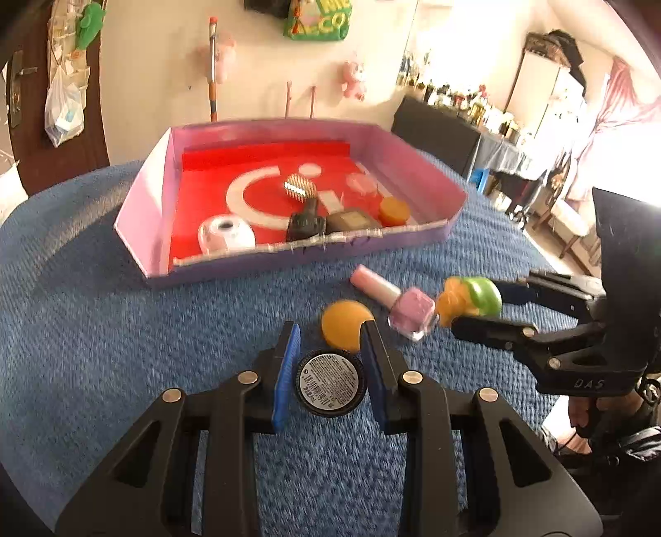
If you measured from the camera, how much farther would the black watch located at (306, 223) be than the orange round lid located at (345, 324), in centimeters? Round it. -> 6 centimeters
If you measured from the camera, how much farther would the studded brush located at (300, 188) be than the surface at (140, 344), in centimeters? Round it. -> 14 centimeters
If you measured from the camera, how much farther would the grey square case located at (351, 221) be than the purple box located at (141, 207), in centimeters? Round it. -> 7 centimeters
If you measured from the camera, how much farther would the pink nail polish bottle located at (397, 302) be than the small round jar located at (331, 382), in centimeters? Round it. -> 9 centimeters
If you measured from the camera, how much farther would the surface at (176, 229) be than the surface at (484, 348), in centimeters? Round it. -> 4 centimeters
